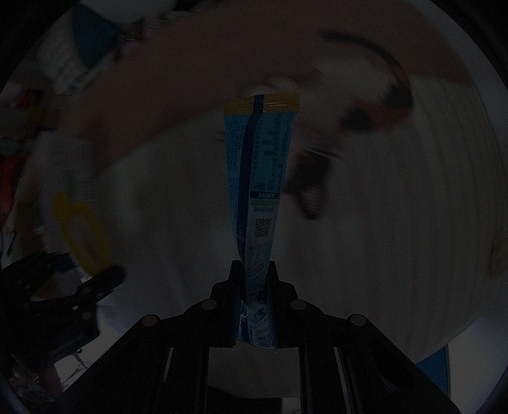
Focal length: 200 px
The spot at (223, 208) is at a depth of 207 mm.
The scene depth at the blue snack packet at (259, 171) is 83 mm.
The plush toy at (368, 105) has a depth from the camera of 165 mm.
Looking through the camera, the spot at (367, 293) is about 184 mm away.
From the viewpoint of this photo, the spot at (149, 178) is 222 mm away.
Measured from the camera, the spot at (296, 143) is 187 mm away.
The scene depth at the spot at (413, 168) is 161 mm.
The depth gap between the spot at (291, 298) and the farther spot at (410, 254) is 89 mm.
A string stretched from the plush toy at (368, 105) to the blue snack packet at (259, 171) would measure 184 mm.
